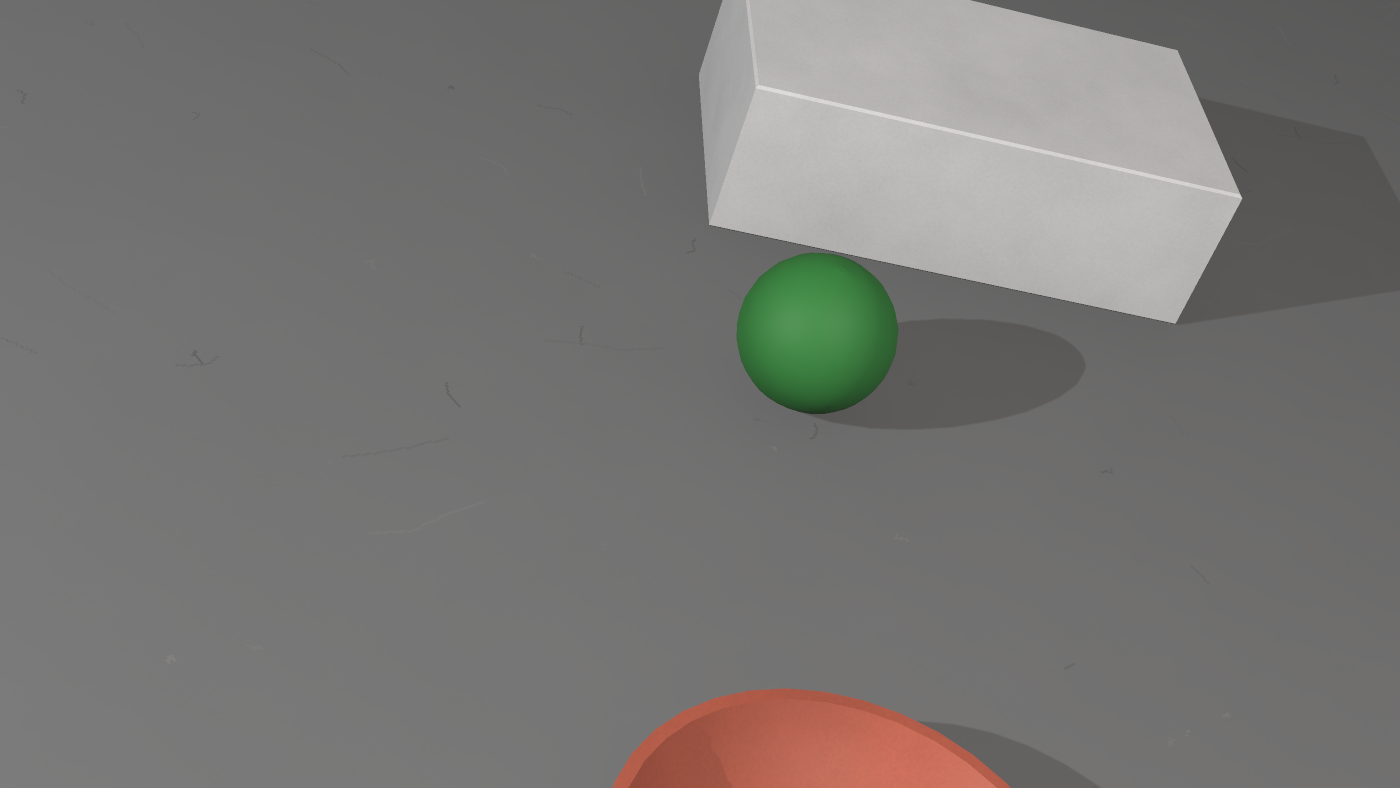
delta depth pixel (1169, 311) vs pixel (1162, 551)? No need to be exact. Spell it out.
Nine centimetres
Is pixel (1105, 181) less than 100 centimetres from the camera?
Yes
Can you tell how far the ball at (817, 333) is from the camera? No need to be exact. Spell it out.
Fifty-one centimetres
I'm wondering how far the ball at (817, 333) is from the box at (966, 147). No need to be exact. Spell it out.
Ten centimetres
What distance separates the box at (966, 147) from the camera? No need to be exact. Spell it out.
Fifty-eight centimetres
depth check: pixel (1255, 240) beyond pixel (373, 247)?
Yes
